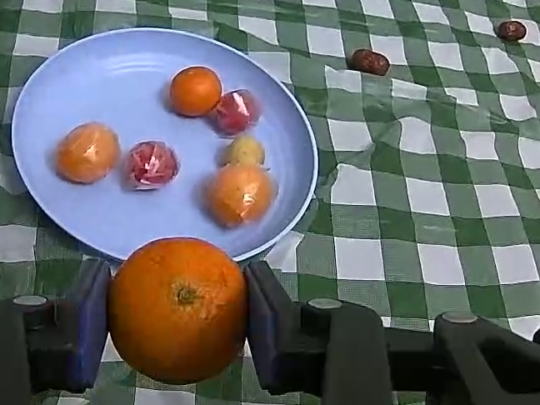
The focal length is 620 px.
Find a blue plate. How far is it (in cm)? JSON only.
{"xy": [112, 77], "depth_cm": 44.3}
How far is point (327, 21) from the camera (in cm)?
54.3
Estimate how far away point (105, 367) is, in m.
0.30
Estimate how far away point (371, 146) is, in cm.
44.8
